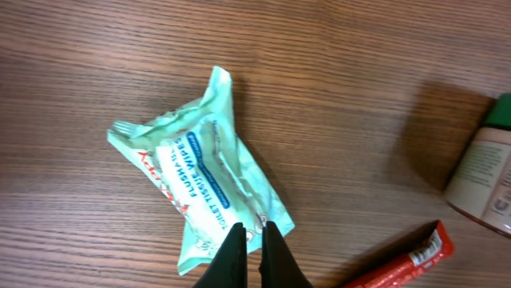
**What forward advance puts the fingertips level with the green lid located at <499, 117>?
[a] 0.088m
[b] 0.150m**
a

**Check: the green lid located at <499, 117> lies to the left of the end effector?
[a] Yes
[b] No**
b

